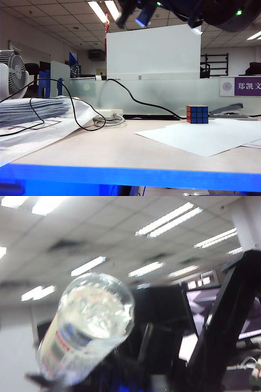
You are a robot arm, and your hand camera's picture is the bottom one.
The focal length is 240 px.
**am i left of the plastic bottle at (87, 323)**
no

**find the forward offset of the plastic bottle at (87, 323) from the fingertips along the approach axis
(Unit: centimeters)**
The plastic bottle at (87, 323): 8.6 cm.

